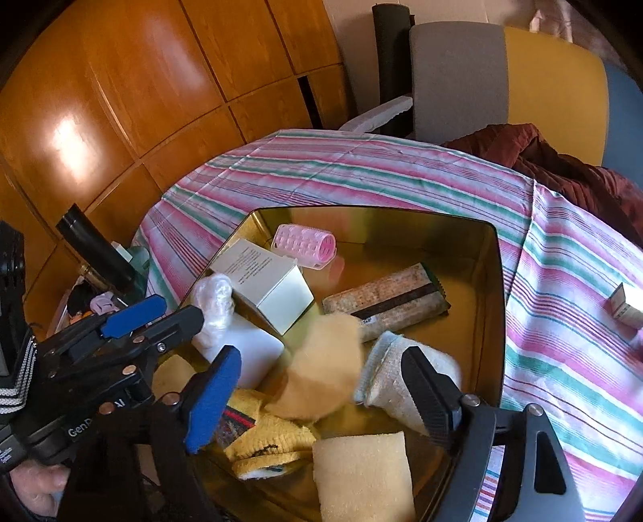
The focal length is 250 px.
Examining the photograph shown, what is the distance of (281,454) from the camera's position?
4.90 inches

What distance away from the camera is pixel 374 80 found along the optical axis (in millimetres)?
966

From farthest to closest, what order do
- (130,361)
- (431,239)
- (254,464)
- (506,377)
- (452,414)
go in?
1. (431,239)
2. (506,377)
3. (254,464)
4. (130,361)
5. (452,414)

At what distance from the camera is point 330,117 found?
3.455 feet

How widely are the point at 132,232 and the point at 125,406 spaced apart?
32.88 inches

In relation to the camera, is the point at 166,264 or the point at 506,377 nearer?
the point at 506,377

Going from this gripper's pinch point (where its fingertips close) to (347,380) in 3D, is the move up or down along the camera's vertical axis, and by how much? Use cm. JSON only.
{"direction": "down", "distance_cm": 2.6}

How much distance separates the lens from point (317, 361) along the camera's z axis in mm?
151

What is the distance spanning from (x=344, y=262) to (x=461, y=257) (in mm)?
125

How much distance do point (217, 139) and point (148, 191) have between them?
317mm

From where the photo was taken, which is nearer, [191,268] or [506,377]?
[506,377]

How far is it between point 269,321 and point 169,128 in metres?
0.818

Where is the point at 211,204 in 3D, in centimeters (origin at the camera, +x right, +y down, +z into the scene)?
(-23.3, -16.5, 47.9)

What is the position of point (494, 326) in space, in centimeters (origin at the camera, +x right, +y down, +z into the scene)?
(12.3, 3.2, 14.1)

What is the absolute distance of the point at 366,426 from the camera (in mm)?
162

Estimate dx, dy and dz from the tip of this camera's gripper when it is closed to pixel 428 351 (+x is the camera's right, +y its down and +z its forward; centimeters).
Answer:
(6.9, 0.9, 1.6)

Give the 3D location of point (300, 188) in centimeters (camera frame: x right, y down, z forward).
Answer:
(-3.3, -15.7, 39.9)

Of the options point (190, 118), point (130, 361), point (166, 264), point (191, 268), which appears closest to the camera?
point (130, 361)

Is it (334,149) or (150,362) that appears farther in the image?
(334,149)

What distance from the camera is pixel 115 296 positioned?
0.394m

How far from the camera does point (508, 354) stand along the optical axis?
15.7cm

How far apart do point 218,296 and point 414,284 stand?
6.71 inches

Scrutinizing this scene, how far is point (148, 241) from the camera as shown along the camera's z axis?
47.5cm

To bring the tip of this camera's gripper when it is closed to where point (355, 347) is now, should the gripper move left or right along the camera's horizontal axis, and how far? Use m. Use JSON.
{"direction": "right", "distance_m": 0.022}

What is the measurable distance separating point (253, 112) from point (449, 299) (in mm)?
993

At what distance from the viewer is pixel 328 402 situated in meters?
0.143

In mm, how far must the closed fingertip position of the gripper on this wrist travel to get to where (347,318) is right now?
58
